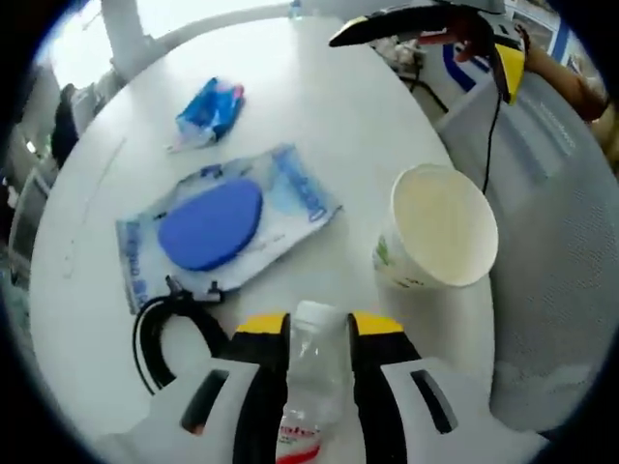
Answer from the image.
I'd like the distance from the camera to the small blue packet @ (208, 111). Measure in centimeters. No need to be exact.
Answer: 22 centimeters
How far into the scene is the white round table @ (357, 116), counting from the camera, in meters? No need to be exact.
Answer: 0.24 meters
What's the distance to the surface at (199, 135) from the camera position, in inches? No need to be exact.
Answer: 8 inches
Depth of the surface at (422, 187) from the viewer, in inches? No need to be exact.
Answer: 4 inches
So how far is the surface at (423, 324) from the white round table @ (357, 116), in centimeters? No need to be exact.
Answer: 25 centimeters
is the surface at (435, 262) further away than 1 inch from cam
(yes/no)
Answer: Yes
